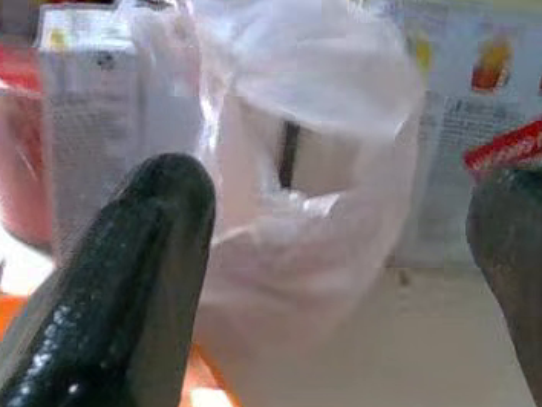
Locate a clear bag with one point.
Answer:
(297, 162)

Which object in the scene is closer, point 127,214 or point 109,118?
point 127,214

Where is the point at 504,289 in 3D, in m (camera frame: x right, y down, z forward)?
(0.035, 0.013, 0.093)

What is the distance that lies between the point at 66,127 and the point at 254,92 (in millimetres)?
76

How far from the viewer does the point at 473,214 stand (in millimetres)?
105

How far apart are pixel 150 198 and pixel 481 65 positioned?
0.703 feet

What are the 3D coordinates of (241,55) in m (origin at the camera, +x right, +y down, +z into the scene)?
(-0.009, -0.043, 0.176)

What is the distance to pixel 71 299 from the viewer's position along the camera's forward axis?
64 mm

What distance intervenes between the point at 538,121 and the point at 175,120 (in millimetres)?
159

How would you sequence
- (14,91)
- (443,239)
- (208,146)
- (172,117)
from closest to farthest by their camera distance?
(208,146) → (172,117) → (14,91) → (443,239)

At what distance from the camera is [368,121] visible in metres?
0.193

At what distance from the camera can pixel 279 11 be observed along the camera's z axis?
0.598ft

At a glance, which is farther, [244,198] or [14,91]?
[14,91]

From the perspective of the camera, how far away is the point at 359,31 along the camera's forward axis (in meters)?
0.197

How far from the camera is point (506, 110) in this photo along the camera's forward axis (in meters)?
0.267

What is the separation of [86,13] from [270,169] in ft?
0.327

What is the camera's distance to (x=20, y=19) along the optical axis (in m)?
0.341

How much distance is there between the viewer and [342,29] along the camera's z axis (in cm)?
19.2
